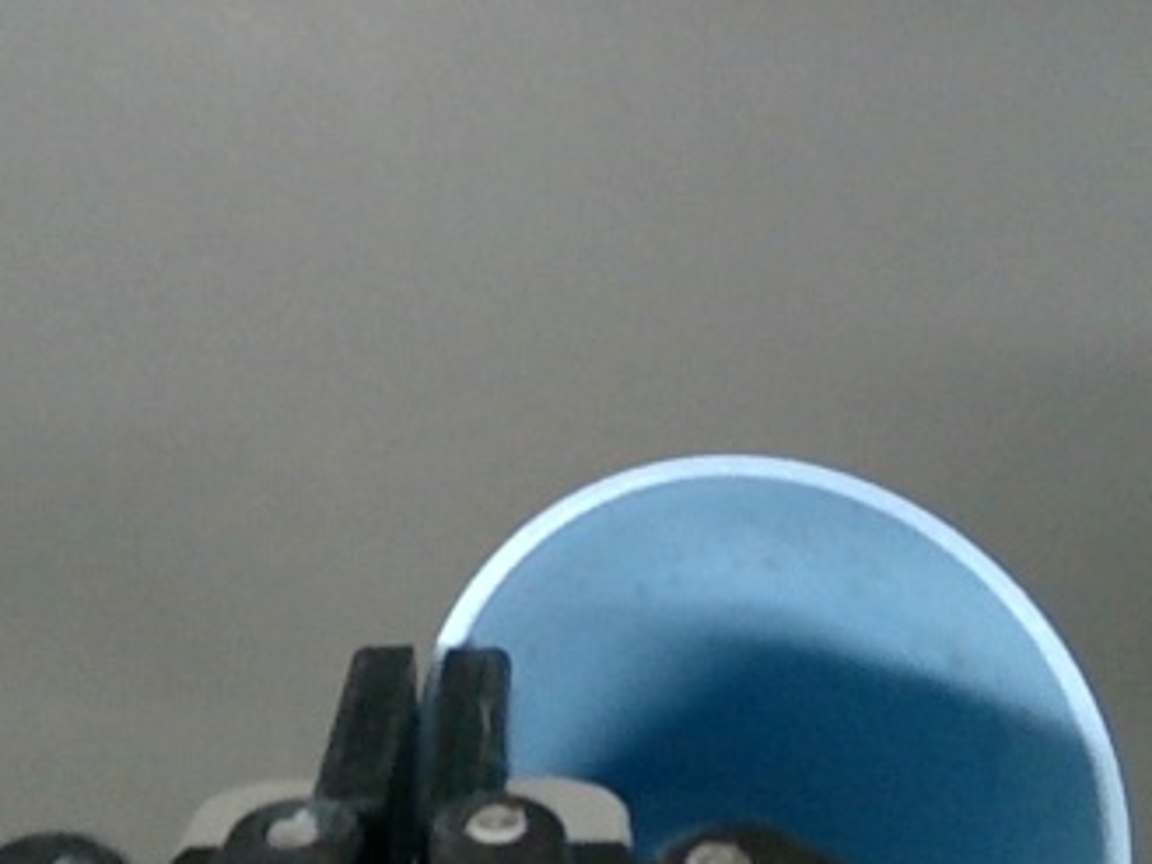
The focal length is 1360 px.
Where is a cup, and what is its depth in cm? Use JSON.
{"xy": [810, 697], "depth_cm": 19.4}
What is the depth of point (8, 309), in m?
0.568
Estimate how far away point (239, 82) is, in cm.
53.9
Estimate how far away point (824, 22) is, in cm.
50.3
